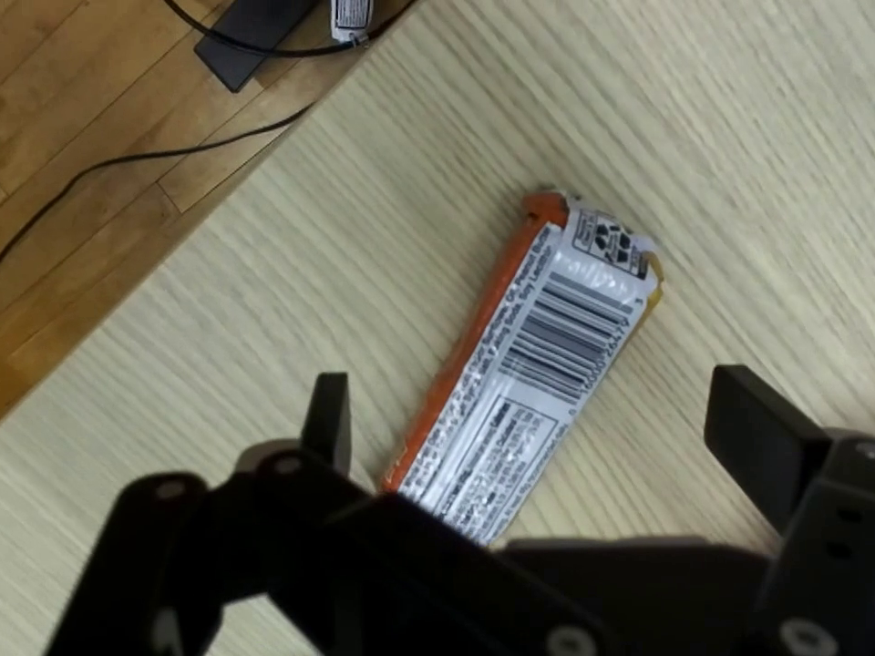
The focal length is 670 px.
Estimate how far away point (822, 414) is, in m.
0.207
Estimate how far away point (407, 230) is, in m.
0.202
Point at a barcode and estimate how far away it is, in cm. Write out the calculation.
Position in the image: (574, 329)
Edge pixels: (541, 390), (594, 290)
Span in the image = √((594 - 541)² + (390 - 290)²) = 113 px
Physical span ≈ 3.1 cm
Depth = focal length × physical span / span in the image = 670 × 3.1 / 113 = 18.4 cm
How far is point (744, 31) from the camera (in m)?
0.176
